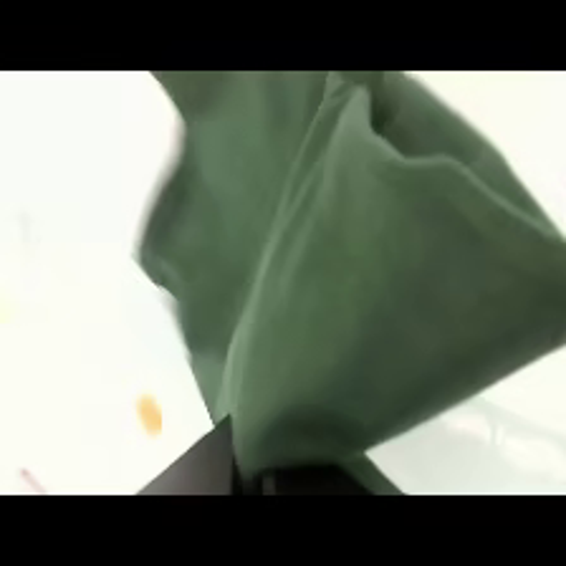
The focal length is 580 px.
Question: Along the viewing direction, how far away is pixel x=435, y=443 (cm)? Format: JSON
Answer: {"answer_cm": 29.2}

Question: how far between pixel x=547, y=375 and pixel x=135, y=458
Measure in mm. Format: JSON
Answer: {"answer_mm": 403}

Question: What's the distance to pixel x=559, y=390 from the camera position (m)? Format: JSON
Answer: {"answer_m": 0.243}

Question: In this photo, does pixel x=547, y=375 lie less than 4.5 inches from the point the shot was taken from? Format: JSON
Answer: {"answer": false}

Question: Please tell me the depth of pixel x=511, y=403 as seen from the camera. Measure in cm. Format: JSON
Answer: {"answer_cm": 26.0}

